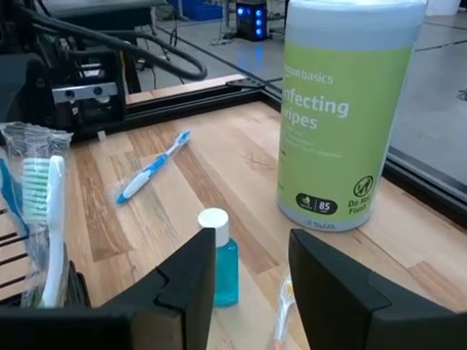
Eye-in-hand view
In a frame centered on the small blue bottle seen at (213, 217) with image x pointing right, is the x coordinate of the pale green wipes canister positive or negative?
positive

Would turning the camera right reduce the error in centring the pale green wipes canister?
yes

